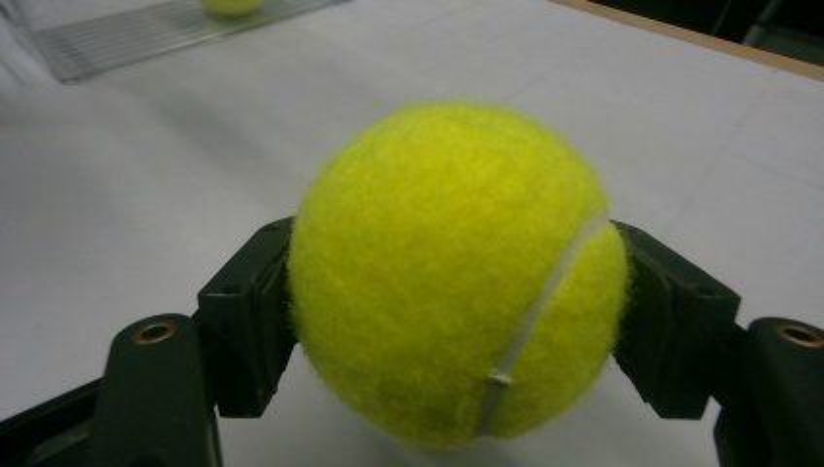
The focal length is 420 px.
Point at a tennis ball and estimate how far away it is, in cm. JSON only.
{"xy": [459, 257], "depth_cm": 5.3}
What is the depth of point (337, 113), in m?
0.248
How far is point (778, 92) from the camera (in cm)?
29.1
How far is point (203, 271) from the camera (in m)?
0.165
